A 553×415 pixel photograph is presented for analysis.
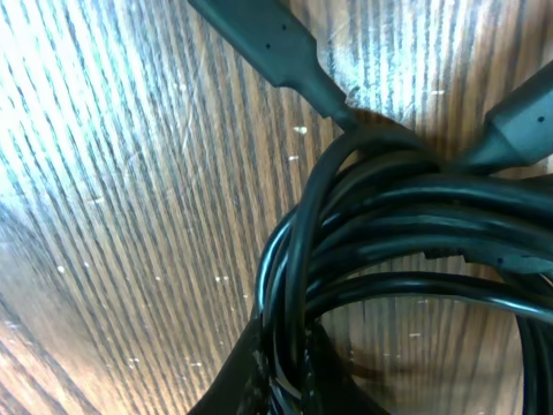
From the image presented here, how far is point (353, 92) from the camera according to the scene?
8.1 cm

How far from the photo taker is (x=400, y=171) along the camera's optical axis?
0.081 metres

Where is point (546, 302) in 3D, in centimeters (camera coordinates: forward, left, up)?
(8.3, -6.2, -2.2)

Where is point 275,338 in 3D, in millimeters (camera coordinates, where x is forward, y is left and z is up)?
(87, 0, -30)

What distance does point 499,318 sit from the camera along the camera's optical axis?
0.110m

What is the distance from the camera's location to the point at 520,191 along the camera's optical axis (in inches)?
2.89

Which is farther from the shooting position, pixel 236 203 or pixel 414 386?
pixel 414 386

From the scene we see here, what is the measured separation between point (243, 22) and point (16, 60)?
48 mm

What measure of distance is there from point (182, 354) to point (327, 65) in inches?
3.65

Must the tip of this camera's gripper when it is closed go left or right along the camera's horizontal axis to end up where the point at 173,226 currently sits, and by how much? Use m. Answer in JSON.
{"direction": "left", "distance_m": 0.029}

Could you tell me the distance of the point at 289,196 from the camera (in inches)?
3.63

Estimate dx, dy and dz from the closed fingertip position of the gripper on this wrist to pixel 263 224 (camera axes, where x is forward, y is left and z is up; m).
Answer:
(0.000, 0.006, 0.030)

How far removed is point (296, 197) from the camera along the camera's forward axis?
9.2cm

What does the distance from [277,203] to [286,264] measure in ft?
0.054

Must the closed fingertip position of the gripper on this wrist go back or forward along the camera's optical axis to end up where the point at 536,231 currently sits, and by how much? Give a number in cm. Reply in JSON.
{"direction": "back", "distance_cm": 2.2}

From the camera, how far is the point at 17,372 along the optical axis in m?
0.118

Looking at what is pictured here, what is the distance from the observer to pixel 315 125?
8.4 centimetres

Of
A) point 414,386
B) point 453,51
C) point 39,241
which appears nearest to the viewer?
point 453,51

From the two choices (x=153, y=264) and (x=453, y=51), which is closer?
(x=453, y=51)

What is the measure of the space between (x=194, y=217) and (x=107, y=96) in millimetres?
33

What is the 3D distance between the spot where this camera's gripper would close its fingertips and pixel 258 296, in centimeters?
1.3

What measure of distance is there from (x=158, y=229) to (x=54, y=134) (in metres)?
0.032

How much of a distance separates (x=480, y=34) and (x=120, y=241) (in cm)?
9.7

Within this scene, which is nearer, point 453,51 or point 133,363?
point 453,51

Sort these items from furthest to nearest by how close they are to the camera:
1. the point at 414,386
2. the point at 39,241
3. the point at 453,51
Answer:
the point at 414,386, the point at 39,241, the point at 453,51

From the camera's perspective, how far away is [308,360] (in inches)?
2.97

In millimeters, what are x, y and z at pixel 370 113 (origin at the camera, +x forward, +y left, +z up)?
(83, -21, 21)
